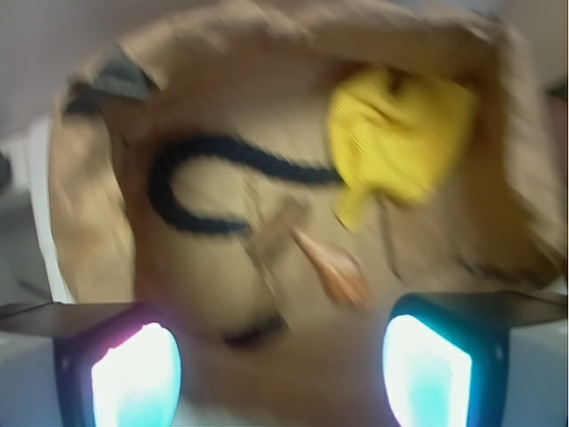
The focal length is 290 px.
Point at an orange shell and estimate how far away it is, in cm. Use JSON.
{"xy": [338, 271], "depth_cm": 21.6}
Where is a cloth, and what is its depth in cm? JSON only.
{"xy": [398, 142], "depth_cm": 22.1}
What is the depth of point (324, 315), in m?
0.22
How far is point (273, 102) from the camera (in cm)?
22.3
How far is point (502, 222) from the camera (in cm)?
16.9
